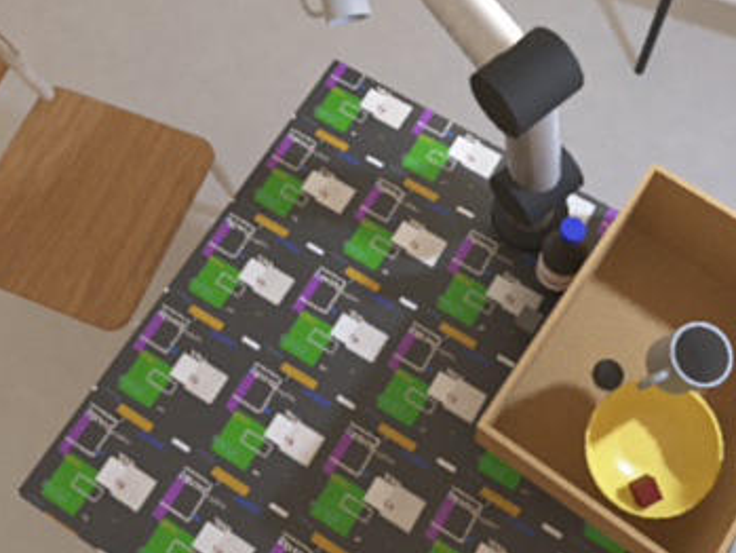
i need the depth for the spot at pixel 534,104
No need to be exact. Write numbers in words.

Eighty-eight centimetres

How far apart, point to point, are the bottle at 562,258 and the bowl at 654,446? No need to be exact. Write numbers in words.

Twenty-eight centimetres

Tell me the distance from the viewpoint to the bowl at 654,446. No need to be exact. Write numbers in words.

One hundred nine centimetres

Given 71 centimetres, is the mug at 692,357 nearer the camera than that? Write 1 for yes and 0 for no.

0

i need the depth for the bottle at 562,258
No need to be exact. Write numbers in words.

One hundred seven centimetres

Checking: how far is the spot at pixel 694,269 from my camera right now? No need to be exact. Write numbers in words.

One hundred twenty-one centimetres

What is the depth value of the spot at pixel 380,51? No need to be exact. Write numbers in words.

Two hundred thirty-five centimetres

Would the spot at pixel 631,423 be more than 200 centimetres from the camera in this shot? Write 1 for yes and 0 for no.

0

